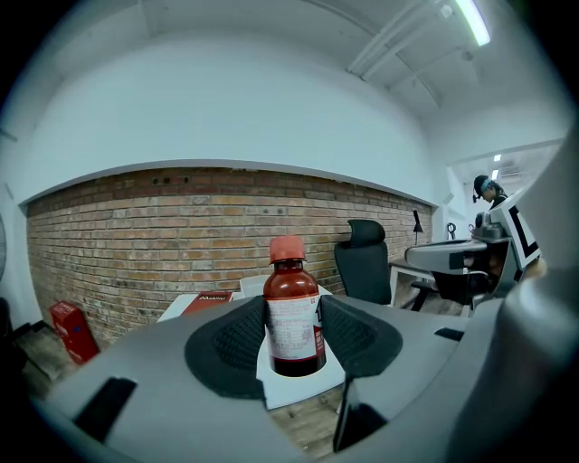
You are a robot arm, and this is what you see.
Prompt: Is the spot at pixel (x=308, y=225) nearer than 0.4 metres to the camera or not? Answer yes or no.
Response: no

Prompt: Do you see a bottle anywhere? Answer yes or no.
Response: yes

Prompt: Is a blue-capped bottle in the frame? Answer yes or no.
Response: no

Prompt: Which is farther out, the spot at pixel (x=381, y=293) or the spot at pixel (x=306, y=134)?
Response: the spot at pixel (x=381, y=293)

